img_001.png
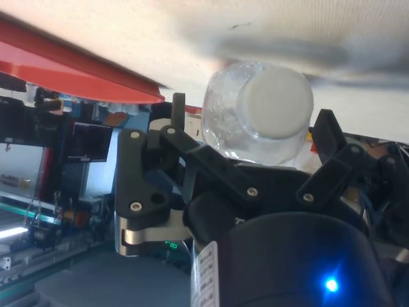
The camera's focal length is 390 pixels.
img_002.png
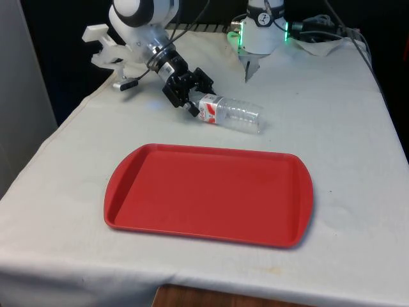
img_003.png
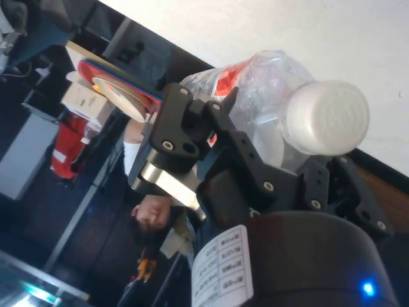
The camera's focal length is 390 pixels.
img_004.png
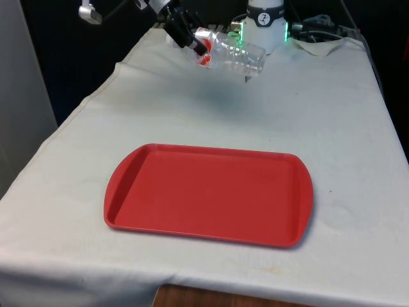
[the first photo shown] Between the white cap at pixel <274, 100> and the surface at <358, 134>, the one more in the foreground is the white cap at pixel <274, 100>.
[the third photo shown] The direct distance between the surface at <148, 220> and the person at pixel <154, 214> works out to 0.05 metres.
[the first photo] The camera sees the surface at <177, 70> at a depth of 0.33 metres.
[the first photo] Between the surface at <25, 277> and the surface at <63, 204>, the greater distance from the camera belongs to the surface at <63, 204>.
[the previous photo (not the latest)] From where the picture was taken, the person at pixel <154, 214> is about 1.95 metres away.
